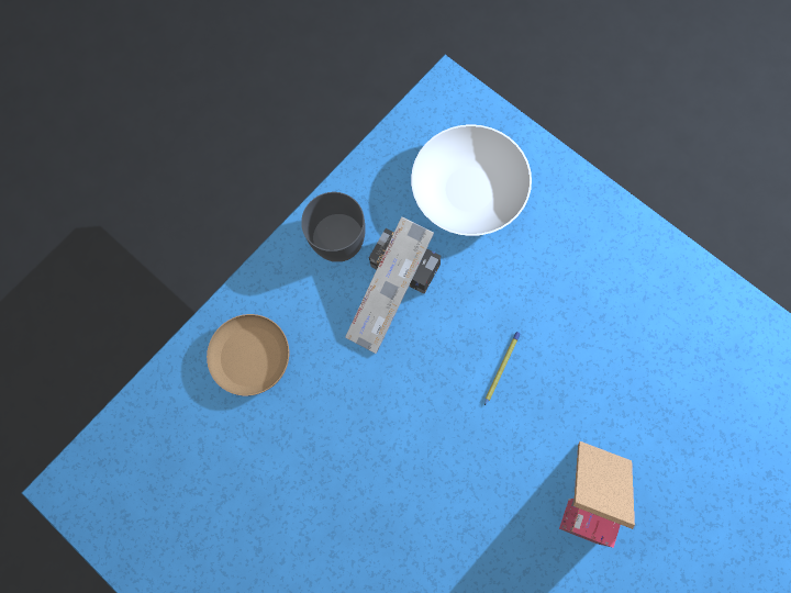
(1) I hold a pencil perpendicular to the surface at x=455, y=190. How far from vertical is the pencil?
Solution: 0°.
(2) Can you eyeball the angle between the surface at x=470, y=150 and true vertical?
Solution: 57°.
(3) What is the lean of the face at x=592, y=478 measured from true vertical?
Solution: 38°.
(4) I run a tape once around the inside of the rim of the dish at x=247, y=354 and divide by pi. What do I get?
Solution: 4.9 inches.
